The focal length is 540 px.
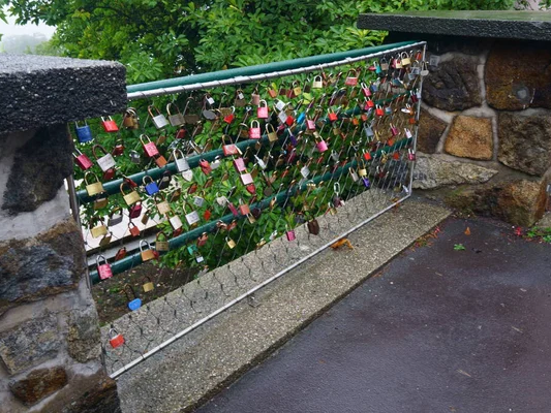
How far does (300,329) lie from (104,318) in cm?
449

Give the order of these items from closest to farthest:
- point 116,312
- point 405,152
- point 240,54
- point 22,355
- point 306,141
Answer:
point 22,355
point 306,141
point 405,152
point 240,54
point 116,312

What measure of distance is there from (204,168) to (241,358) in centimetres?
74

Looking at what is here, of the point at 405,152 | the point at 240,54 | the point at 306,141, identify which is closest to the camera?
the point at 306,141

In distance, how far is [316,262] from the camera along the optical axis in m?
2.79

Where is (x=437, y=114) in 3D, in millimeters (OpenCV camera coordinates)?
(1003, -572, 3384)

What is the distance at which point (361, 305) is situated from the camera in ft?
8.23

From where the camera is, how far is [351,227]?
308 centimetres

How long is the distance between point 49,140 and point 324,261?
1735 millimetres

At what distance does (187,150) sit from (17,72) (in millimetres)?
977

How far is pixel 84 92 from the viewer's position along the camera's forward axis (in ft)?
4.04

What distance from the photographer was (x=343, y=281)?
8.58 ft

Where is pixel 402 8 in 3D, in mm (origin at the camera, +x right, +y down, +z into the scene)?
(991, -1543, 4261)

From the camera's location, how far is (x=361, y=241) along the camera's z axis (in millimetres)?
3007

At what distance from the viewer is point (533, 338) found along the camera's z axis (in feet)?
7.52

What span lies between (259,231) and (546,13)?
2123mm

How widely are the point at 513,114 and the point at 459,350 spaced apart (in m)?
1.55

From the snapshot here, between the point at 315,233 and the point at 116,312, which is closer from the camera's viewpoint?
the point at 315,233

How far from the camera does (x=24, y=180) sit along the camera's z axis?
1297 mm

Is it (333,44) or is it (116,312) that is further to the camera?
(116,312)

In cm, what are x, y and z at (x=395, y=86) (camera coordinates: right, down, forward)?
(69, -69, 315)

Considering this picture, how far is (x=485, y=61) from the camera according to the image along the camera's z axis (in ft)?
10.2

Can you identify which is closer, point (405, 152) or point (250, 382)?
point (250, 382)
